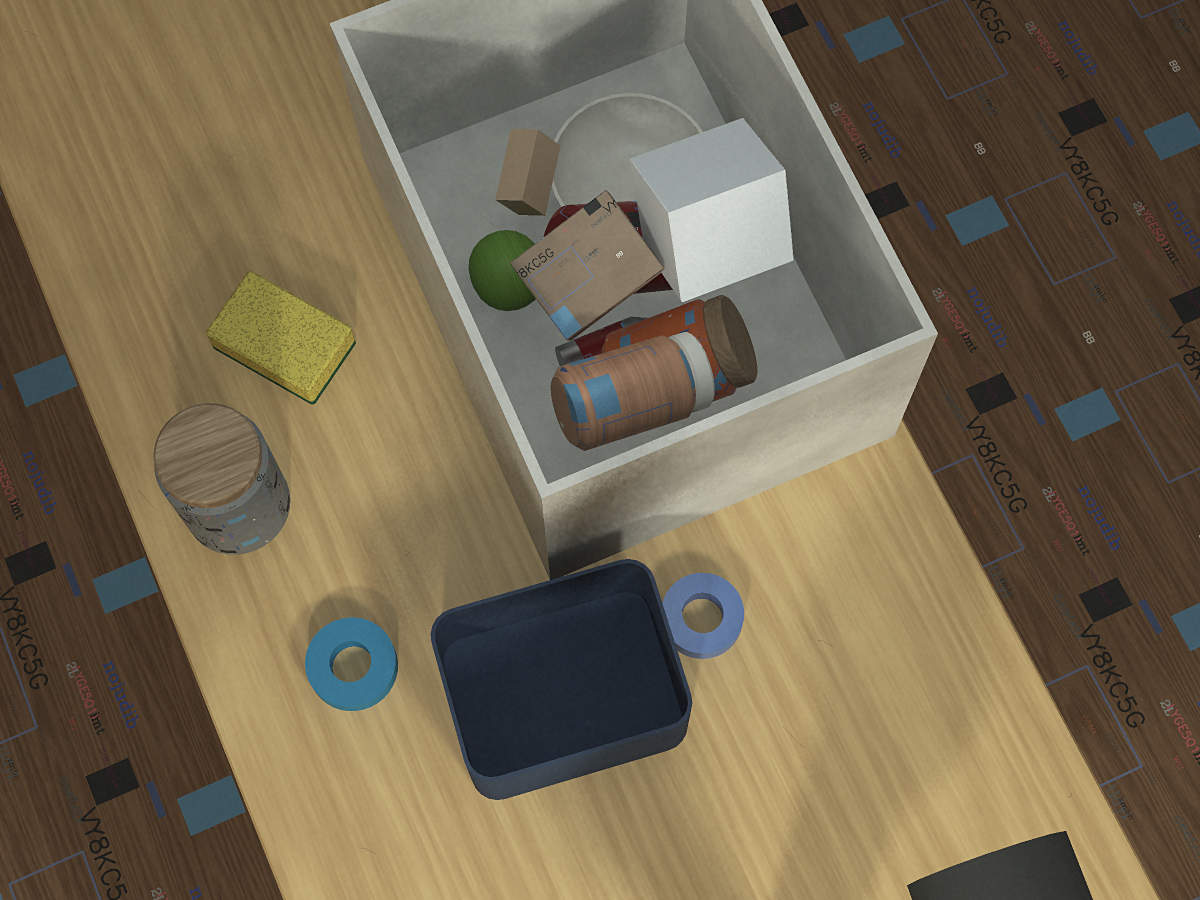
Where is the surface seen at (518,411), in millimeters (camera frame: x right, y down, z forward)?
(-66, -31, 1587)

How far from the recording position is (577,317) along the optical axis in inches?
56.65

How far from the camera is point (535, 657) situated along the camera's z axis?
4.995 ft

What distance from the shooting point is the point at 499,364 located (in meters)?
1.60

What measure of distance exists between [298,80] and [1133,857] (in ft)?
3.05

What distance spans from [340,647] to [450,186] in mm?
403

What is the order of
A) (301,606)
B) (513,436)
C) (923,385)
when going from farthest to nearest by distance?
(923,385) → (301,606) → (513,436)

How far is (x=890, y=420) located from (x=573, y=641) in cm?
30.0

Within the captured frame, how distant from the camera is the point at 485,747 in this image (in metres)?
1.50

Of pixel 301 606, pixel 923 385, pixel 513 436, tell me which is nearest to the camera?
pixel 513 436

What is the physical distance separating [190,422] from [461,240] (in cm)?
30.6

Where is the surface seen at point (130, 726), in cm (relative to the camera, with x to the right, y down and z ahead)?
(-58.4, 34.4, 245.4)

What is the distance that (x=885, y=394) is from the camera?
145.9 centimetres

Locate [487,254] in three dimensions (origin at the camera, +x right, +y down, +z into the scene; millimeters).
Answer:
(-89, -155, 1564)

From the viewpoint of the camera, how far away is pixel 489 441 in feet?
5.17

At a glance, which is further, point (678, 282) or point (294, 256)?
point (294, 256)

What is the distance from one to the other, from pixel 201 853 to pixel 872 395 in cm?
129.2

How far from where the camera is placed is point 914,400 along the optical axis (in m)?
2.59

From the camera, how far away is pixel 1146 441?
256.9 cm

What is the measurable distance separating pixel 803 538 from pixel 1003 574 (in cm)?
102.4

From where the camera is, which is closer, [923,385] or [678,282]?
[678,282]

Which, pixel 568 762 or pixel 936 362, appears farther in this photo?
pixel 936 362

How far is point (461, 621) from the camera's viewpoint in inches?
58.22
